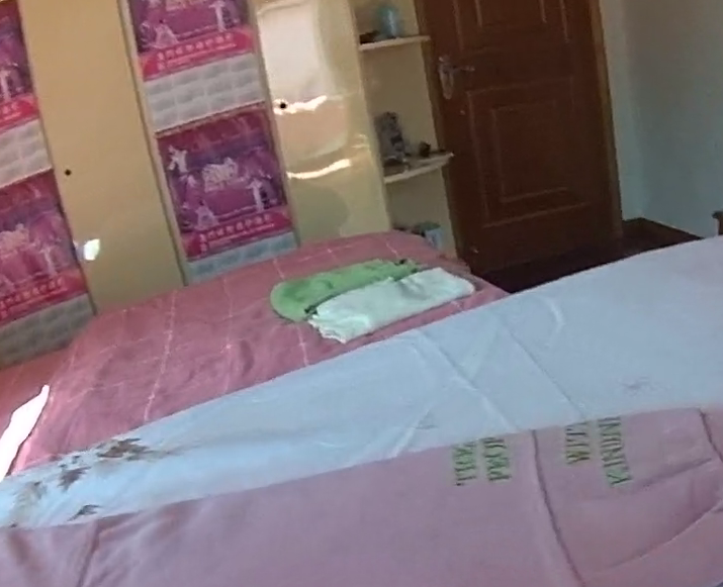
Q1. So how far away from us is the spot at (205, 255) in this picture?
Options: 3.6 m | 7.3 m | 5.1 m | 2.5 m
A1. 2.5 m

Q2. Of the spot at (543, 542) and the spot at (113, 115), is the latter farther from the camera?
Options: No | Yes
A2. Yes

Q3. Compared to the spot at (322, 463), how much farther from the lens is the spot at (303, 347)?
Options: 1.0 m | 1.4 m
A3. 1.0 m

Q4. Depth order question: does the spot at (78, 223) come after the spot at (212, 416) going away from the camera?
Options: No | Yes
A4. Yes

